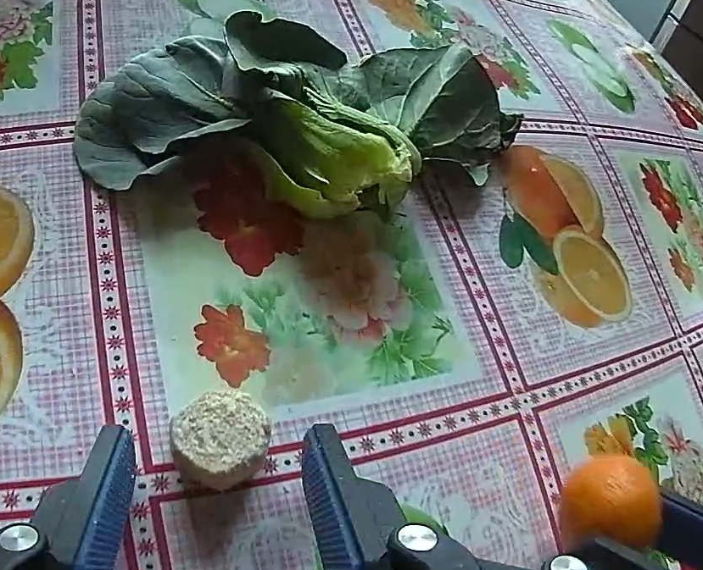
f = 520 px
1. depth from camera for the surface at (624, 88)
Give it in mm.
Approximately 314 mm.
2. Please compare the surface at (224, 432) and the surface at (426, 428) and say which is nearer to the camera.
The surface at (224, 432).
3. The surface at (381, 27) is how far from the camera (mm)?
Approximately 241 mm.
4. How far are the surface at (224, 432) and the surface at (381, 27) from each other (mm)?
Approximately 212 mm.
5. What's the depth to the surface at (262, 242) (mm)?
Approximately 164 mm.
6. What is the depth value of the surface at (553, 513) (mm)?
Approximately 150 mm.
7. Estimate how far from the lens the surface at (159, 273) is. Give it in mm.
Approximately 147 mm.
